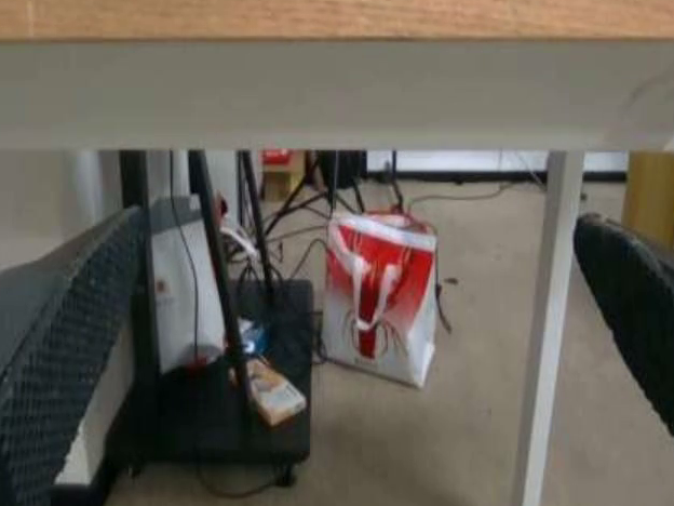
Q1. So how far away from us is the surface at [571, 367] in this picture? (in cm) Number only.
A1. 153

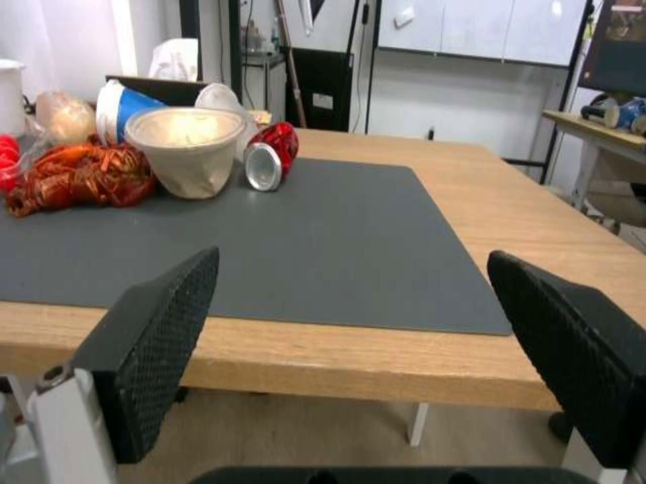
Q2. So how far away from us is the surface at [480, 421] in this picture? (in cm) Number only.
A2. 119

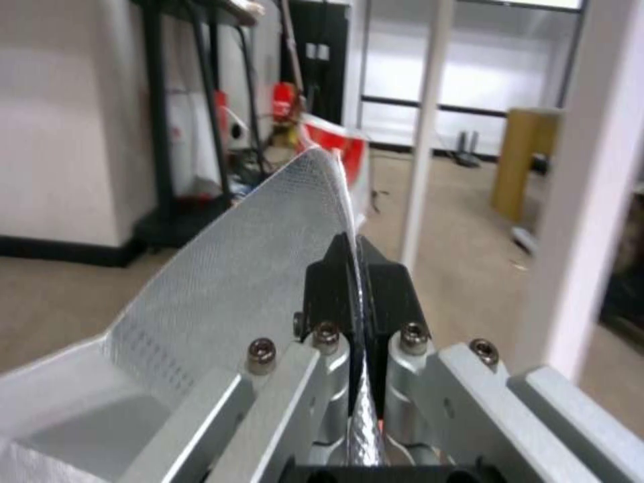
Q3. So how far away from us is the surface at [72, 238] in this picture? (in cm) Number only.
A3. 96

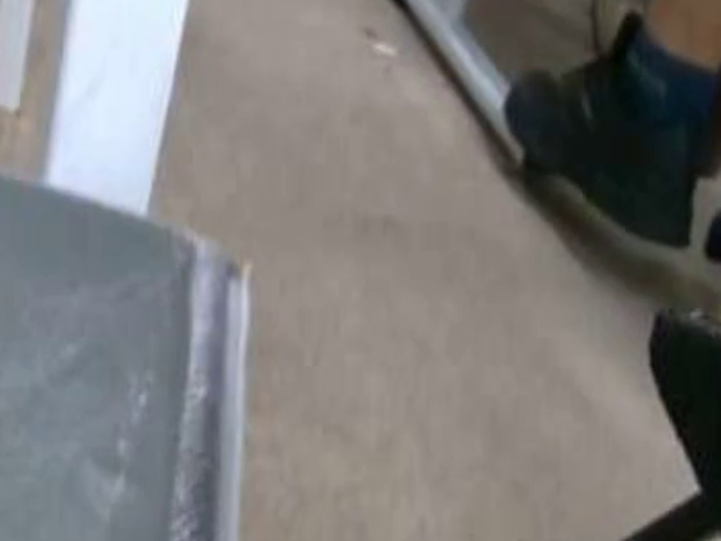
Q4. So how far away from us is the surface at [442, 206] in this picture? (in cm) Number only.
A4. 97

